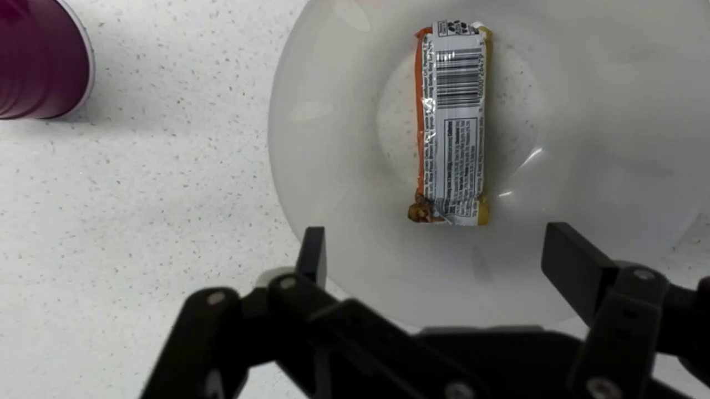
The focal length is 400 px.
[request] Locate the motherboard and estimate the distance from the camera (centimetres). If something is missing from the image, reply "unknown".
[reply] unknown
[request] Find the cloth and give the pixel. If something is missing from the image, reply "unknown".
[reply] unknown
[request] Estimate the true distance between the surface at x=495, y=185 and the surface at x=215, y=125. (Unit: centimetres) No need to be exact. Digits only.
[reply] 20
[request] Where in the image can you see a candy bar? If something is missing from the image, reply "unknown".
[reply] x=455, y=122
